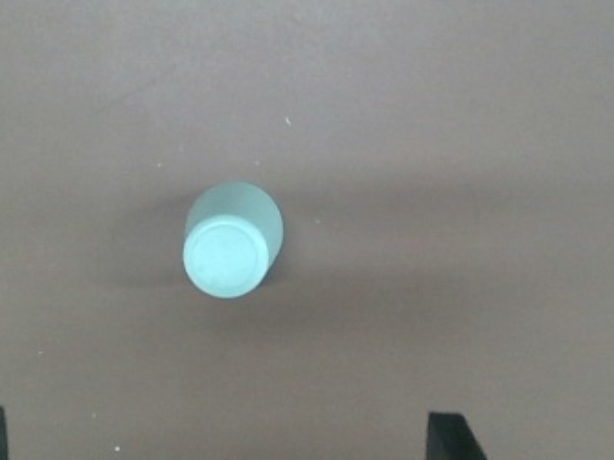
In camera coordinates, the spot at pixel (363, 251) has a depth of 55.7 centimetres.
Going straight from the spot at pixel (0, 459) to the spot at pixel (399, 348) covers 44.8 centimetres.
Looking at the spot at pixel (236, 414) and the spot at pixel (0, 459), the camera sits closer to the spot at pixel (0, 459).
